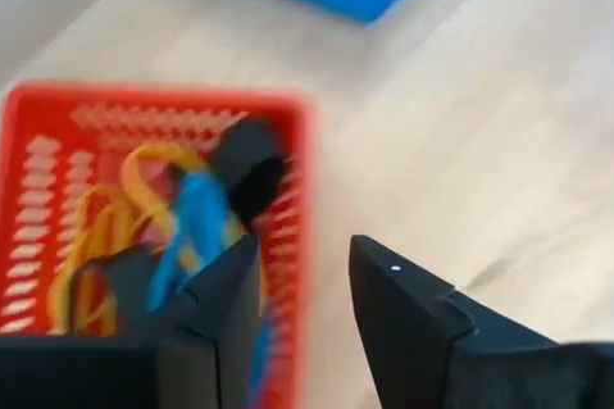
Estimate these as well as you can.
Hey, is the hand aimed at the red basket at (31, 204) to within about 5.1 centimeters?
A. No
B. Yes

A.

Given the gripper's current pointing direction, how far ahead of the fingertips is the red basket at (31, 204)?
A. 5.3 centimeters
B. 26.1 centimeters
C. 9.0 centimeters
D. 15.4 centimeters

A.

